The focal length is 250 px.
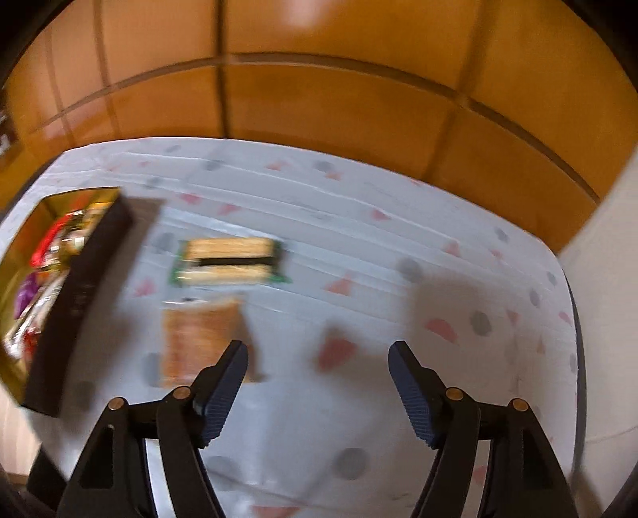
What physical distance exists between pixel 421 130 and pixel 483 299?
26.3cm

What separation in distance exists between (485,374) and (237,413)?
0.239 m

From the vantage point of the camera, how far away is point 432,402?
68 mm

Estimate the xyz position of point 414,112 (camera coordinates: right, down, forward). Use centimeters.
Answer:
(14.5, -24.8, 28.6)

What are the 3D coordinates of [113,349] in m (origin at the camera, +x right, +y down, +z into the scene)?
(-0.197, 0.068, 0.168)

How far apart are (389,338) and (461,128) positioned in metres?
0.330

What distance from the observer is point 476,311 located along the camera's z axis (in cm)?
23.6

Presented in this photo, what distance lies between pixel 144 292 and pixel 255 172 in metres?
0.219

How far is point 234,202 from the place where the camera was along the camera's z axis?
284 millimetres

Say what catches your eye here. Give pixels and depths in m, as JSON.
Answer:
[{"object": "white cloth", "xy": [358, 238], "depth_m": 0.271}, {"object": "orange wafer pack", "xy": [199, 339], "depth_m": 0.172}, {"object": "green-edged cracker pack", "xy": [229, 257], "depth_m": 0.222}]

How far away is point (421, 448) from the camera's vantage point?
0.518 ft

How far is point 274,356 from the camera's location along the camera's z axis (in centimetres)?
19.3

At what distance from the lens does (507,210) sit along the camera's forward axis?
1.149ft

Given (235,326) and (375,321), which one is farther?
(375,321)

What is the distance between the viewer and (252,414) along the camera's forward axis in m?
0.164

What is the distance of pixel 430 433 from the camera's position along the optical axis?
0.061 m

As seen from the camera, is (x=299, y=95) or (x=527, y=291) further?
(x=299, y=95)

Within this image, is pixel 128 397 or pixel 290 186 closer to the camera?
pixel 128 397
